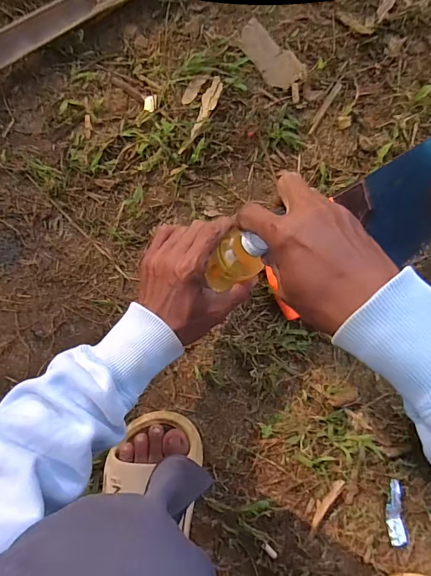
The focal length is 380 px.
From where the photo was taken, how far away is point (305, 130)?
50.1 centimetres

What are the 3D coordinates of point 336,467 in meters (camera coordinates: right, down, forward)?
(0.154, 0.227, 0.489)

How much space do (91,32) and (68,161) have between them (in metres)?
0.16

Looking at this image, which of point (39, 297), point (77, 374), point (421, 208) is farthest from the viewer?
point (39, 297)

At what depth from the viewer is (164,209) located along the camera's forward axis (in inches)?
19.65

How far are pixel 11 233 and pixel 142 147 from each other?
0.643 ft

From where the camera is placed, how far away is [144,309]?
0.36m

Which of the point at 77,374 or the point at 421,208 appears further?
the point at 421,208

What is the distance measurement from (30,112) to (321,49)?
1.257 ft

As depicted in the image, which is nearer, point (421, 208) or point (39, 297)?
point (421, 208)

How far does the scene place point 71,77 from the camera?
1.593ft

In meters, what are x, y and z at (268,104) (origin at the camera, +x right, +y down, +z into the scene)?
(0.068, -0.236, 0.495)

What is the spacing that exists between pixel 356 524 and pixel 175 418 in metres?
0.27

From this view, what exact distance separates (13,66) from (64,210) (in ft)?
0.61

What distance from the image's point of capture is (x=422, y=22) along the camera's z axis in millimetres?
517

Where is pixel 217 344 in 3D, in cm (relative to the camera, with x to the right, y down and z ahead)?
(0.2, 7.3, 49.8)

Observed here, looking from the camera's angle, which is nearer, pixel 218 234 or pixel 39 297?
pixel 218 234

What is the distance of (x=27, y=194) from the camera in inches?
19.04

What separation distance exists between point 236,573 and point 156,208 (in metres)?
0.47

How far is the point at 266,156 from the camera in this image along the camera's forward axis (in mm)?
500

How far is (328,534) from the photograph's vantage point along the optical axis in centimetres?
49.5

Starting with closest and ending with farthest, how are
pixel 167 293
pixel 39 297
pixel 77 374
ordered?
1. pixel 77 374
2. pixel 167 293
3. pixel 39 297

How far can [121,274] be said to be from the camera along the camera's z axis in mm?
492
